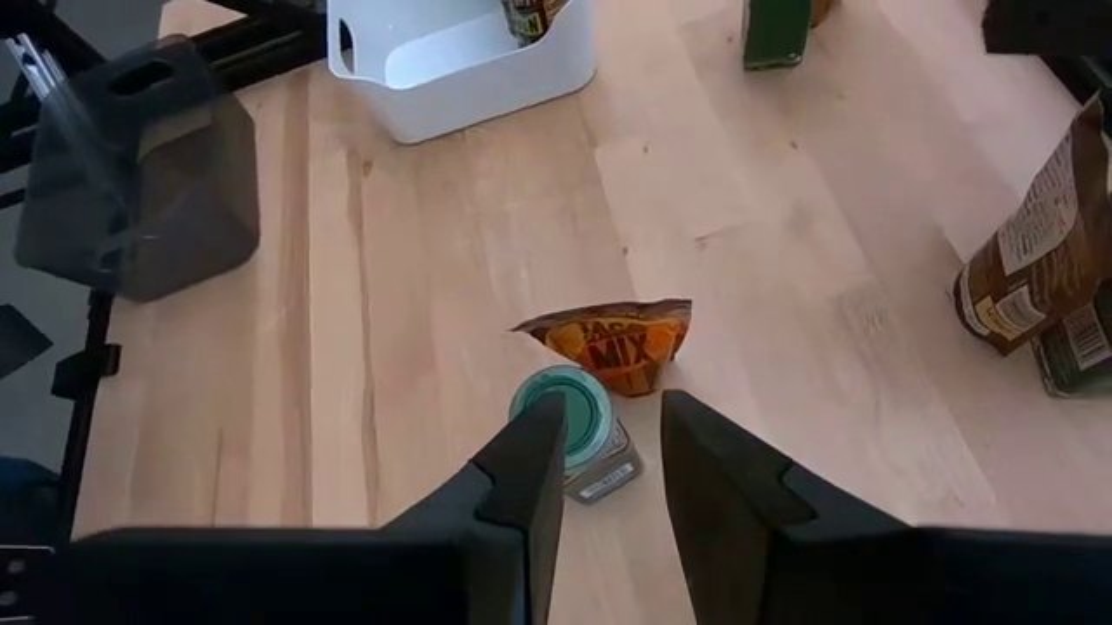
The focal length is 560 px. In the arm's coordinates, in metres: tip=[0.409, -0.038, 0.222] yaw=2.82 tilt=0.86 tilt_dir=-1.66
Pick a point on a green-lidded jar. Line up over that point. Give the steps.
Green-lidded jar: pixel (600, 452)
Where the gripper would land: (685, 530)
Error right in the image: about -0.026 m
Error up in the image: about 0.021 m
Image right, in the arm's axes = (cos(yaw), sin(yaw)) = (cos(2.82), sin(2.82)) = (-0.949, 0.316)
Image up, in the arm's axes = (-sin(yaw), cos(yaw)) = (-0.316, -0.949)
Move = error right * image right + error up * image up = -0.026 * (-0.949, 0.316) + 0.021 * (-0.316, -0.949) = (0.018, -0.028) m
New position = tip + move = (0.409, -0.038) + (0.018, -0.028) = (0.427, -0.066) m
Length of the move = sqrt(0.018^2 + (-0.028)^2) = 0.033 m
Lined up before the move (within 0.02 m)? 0.033 >= 0.02, so no
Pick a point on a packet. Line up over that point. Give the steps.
Packet: pixel (619, 337)
Where the gripper would land: (685, 530)
Error right in the image: about -0.021 m
Error up in the image: about 0.088 m
Image right, in the arm's axes = (cos(yaw), sin(yaw)) = (cos(2.82), sin(2.82)) = (-0.949, 0.316)
Image up, in the arm's axes = (-sin(yaw), cos(yaw)) = (-0.316, -0.949)
Move = error right * image right + error up * image up = -0.021 * (-0.949, 0.316) + 0.088 * (-0.316, -0.949) = (-0.008, -0.090) m
New position = tip + move = (0.409, -0.038) + (-0.008, -0.090) = (0.401, -0.128) m
Length of the move = sqrt((-0.008)^2 + (-0.090)^2) = 0.090 m
Lined up before the move (within 0.02 m)? 0.090 >= 0.02, so no
